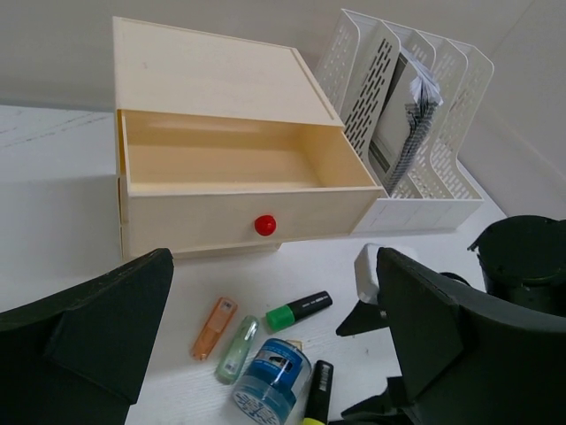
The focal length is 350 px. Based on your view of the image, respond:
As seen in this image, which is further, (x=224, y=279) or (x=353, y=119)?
(x=353, y=119)

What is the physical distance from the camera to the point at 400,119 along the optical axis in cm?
55.9

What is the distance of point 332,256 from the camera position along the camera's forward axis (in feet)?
1.895

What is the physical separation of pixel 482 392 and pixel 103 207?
526mm

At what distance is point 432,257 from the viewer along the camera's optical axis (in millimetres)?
656

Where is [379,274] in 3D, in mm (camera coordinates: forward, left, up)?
(148, -40, -24)

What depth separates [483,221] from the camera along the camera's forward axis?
0.790 m

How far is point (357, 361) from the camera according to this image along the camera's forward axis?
469mm

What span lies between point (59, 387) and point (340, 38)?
61.3cm

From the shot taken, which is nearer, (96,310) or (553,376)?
(553,376)

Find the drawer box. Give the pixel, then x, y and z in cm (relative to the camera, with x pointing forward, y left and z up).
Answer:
(230,168), at (38.0, 6.1, 5.4)

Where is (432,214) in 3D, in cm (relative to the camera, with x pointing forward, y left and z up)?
(66.1, -28.1, 0.5)

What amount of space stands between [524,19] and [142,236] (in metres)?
0.960

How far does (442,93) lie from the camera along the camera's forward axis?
67.7cm

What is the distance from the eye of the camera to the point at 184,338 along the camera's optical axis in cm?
41.5

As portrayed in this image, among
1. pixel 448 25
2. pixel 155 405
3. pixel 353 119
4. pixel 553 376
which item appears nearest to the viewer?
pixel 553 376

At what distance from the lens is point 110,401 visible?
0.100 m

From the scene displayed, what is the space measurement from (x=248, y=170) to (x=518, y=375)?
0.346m
